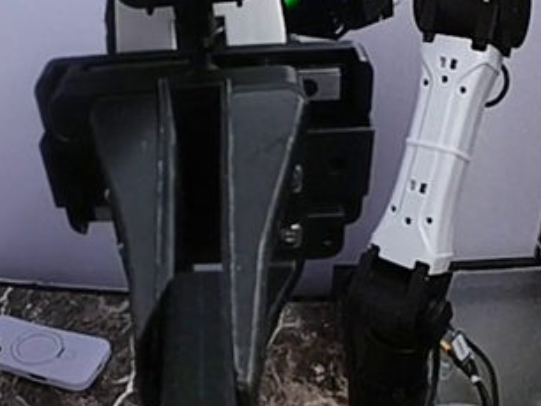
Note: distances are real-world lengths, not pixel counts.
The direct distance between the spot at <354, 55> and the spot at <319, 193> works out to four centimetres.
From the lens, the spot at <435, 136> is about forty-eight centimetres away.
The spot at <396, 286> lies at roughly fifty centimetres from the camera.
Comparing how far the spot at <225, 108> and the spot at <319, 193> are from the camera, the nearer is the spot at <225, 108>.
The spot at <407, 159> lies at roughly fifty centimetres from the camera.
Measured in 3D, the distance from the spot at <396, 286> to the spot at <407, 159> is eleven centimetres.
